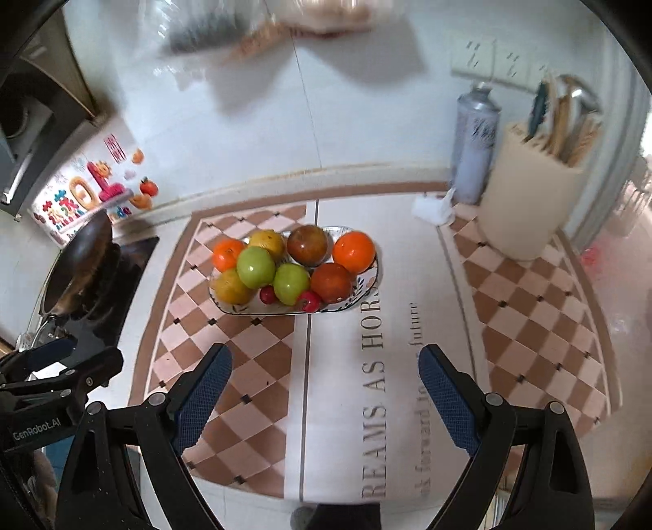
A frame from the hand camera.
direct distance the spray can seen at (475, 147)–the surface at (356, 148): 232 mm
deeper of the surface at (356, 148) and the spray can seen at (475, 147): the surface at (356, 148)
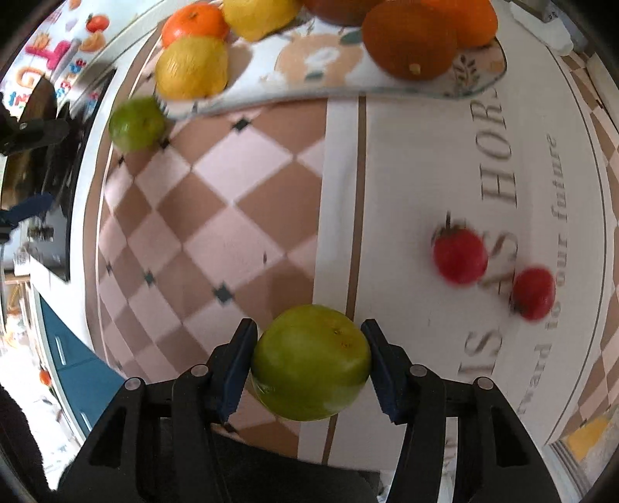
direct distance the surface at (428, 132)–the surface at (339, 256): 94 mm
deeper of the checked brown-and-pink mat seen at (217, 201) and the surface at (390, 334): the checked brown-and-pink mat seen at (217, 201)
